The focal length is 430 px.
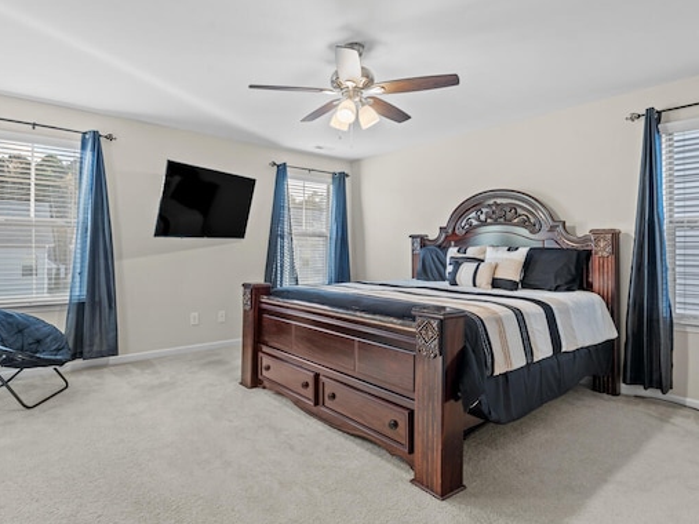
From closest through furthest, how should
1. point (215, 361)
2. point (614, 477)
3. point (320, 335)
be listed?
1. point (614, 477)
2. point (320, 335)
3. point (215, 361)

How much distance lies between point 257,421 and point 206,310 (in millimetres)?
2185

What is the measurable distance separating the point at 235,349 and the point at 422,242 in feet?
8.00

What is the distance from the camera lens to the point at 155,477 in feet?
6.55

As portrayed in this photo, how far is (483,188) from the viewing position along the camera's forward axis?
14.8 feet

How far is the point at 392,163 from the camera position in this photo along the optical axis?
547 centimetres

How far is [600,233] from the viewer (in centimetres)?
353

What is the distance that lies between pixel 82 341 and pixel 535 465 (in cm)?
367

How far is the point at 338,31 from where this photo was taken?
8.21 ft

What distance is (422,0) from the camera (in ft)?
7.38

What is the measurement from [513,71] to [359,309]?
2070mm

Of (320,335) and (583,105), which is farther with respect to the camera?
(583,105)

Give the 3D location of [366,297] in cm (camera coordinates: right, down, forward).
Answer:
(10, 23, 272)

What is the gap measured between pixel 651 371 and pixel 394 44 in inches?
117

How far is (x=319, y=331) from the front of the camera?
2.73 metres

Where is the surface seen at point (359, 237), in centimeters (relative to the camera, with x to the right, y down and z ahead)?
(12, -33, 596)

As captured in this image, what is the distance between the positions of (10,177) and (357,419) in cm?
348

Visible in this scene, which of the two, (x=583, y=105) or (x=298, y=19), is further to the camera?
(x=583, y=105)

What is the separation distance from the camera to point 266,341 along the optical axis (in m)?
3.26

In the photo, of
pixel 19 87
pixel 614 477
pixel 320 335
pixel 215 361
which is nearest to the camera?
pixel 614 477

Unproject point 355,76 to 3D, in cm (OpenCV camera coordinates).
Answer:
(3, -112, 260)

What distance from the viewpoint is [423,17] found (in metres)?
2.41

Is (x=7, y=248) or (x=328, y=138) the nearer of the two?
(x=7, y=248)
